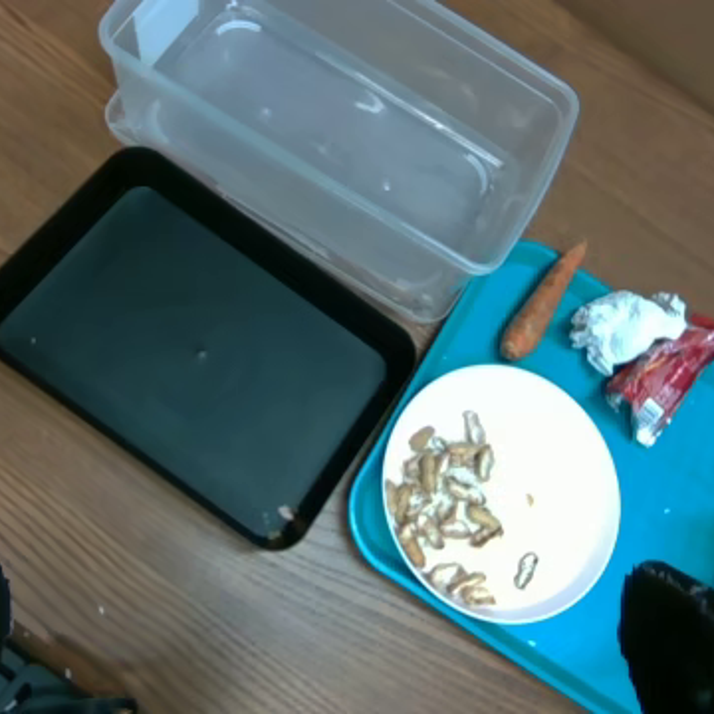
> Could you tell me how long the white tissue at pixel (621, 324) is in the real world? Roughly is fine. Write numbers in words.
nine centimetres
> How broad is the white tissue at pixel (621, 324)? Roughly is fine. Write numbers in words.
five centimetres
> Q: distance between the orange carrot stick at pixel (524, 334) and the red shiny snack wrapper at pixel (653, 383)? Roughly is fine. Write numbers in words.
eleven centimetres
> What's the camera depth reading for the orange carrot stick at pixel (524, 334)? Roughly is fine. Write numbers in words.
fifty centimetres
